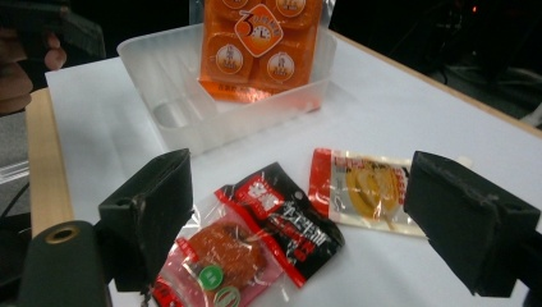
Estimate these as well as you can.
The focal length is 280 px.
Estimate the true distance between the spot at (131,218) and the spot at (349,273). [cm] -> Looks like 20.6 centimeters.
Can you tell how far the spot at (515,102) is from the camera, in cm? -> Depth: 146.4 centimeters.
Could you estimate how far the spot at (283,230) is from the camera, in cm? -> Approximately 23.4 centimeters.
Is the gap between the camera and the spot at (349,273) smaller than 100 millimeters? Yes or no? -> no
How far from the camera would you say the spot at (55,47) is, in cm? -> It's about 24.6 centimeters away.
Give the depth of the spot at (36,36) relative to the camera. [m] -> 0.238 meters or so.
